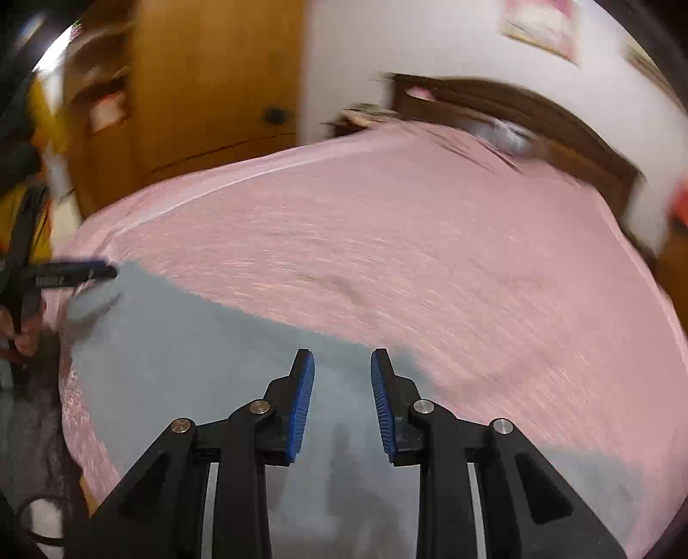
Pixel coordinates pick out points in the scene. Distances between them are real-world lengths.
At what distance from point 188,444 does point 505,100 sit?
6.753ft

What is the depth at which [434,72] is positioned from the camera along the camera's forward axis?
1.338m

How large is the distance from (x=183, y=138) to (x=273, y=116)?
0.827 m

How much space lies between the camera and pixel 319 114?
194.0 cm

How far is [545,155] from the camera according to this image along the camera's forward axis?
119.9 centimetres

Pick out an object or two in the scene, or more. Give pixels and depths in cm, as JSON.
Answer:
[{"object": "pants", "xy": [194, 353], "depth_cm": 19.0}]

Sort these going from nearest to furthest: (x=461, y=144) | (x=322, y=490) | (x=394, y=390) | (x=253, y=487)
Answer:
(x=253, y=487)
(x=394, y=390)
(x=322, y=490)
(x=461, y=144)

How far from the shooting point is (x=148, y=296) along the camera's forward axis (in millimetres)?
231

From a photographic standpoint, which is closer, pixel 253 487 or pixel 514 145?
pixel 253 487

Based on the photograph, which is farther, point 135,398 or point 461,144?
point 461,144

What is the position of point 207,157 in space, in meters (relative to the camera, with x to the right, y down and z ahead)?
(-0.926, -0.883, 1.432)

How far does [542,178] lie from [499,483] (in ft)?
5.435

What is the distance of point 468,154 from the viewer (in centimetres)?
114.0

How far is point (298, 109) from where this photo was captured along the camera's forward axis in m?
1.921

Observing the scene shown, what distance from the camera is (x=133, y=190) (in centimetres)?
107.7

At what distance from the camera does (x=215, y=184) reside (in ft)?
1.523

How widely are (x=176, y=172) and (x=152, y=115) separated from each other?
0.434 m

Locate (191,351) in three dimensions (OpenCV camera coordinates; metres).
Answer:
(-0.130, 0.052, 0.191)
